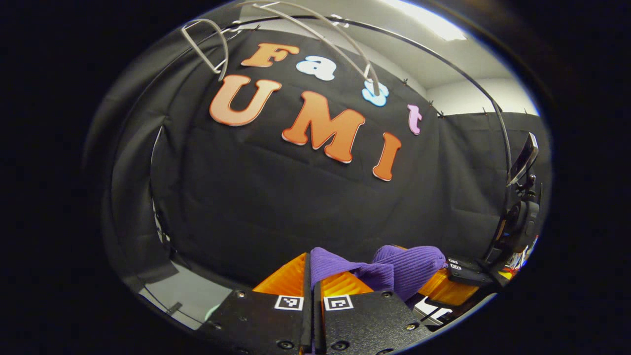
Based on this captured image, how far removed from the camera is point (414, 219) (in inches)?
31.32

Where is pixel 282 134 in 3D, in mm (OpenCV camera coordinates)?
(-142, -223, 651)

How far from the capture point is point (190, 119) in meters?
0.557

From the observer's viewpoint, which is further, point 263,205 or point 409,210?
point 409,210

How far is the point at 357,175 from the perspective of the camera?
0.759 m

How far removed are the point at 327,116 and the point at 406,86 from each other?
91.0 centimetres

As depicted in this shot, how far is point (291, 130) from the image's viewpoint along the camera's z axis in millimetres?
659

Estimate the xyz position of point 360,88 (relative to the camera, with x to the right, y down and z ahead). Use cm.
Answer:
(27.2, -62.3, 77.1)

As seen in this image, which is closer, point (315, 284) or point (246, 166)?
point (315, 284)

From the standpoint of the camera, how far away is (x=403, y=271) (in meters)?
0.106

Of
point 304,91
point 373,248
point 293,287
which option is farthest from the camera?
point 373,248

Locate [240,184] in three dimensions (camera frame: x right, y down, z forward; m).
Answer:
(-0.311, 0.023, 0.611)

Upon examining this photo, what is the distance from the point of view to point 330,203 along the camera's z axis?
71.6 cm

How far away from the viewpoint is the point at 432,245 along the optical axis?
2.316ft

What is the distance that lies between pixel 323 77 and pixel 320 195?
0.717 m

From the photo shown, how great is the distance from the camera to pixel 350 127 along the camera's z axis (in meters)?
0.739

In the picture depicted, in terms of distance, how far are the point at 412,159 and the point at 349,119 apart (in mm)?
505

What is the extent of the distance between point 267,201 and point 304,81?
0.707 m

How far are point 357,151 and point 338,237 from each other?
19.58 inches

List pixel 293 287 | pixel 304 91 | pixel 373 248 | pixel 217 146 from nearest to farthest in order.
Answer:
pixel 293 287
pixel 217 146
pixel 304 91
pixel 373 248

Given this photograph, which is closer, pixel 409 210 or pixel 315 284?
pixel 315 284

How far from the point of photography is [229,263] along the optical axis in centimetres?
60.1

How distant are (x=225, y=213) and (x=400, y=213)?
0.941 meters
